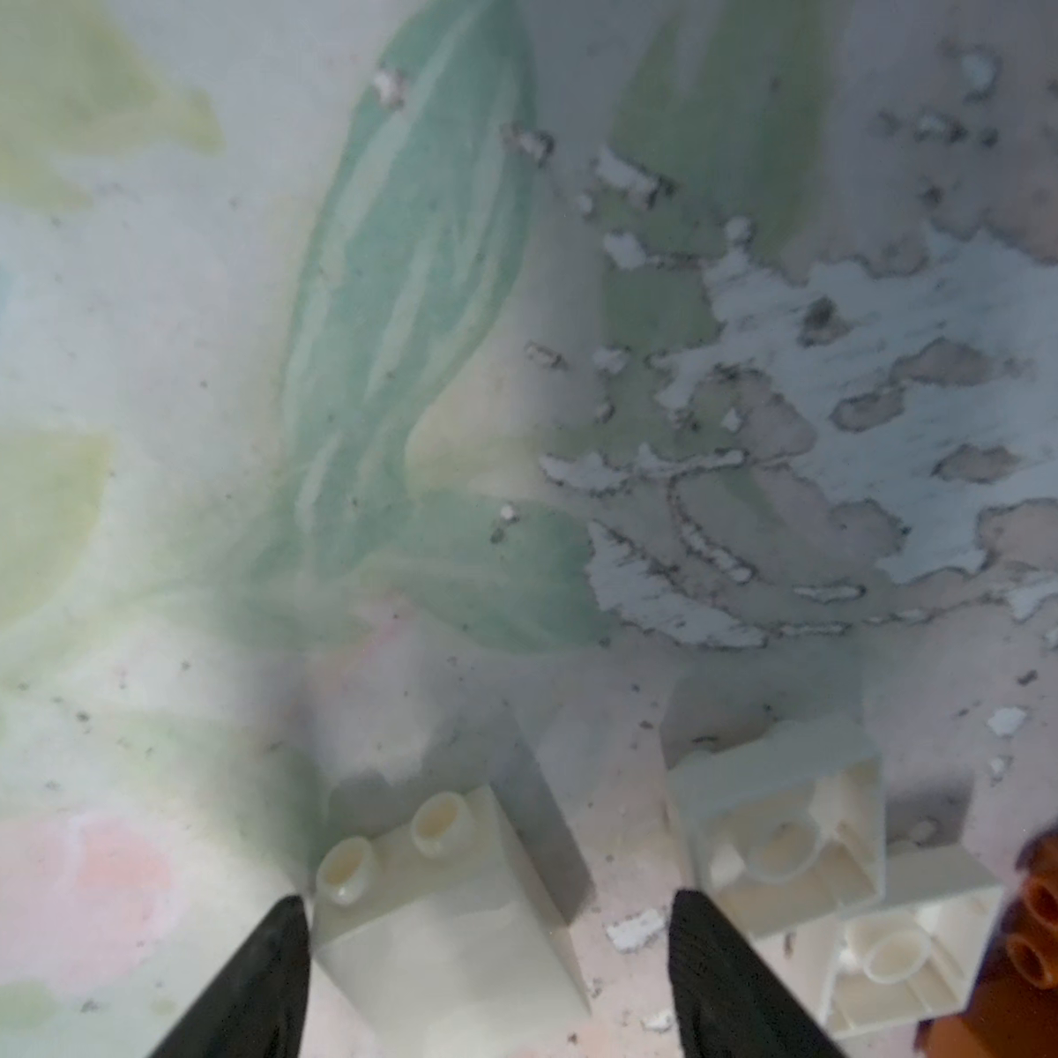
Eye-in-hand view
To pick up the white lego at (x=771, y=879), how wide is it across? (in mm) A rough figure will do. Just the number.
=> 35
Let me know the depth of the white lego at (x=771, y=879). (in mm) A rough figure will do. Just the number.
=> 99
